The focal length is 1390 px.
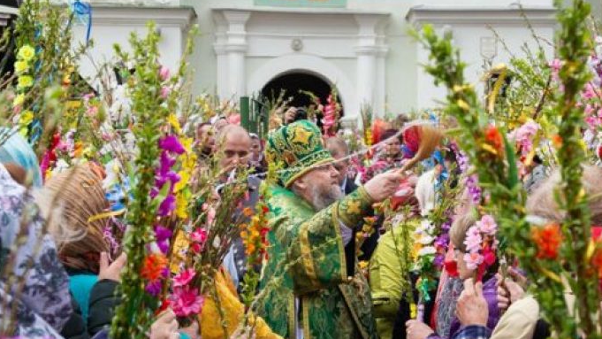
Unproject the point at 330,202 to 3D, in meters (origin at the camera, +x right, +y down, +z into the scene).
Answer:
(0.14, 0.15, 6.46)

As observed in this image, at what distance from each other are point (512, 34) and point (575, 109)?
22.5 meters

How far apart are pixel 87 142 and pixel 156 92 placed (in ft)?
8.58

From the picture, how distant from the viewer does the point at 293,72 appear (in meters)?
24.8

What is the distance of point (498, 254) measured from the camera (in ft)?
15.5

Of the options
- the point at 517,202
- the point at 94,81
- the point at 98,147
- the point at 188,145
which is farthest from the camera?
the point at 94,81

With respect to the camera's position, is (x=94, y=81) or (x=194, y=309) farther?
(x=94, y=81)

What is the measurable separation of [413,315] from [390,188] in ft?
1.95

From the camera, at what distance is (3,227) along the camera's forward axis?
2.75 meters

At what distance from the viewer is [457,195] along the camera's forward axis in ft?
18.5

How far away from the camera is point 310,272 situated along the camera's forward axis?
6020 mm

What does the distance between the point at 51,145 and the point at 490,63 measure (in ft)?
8.94

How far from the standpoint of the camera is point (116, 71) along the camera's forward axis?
14.9 feet

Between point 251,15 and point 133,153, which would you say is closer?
point 133,153

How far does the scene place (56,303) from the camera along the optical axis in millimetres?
2787

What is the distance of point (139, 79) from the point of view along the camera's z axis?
9.71 feet

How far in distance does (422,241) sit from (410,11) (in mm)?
19010

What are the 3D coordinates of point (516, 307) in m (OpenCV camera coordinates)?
(0.58, 0.37, 3.70)

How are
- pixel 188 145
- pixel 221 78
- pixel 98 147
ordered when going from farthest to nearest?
1. pixel 221 78
2. pixel 98 147
3. pixel 188 145

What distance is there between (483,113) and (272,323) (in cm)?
409

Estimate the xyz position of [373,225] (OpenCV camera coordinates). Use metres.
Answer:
(0.34, 0.26, 6.46)

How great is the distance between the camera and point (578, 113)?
203 cm

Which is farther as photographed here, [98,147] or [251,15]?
[251,15]
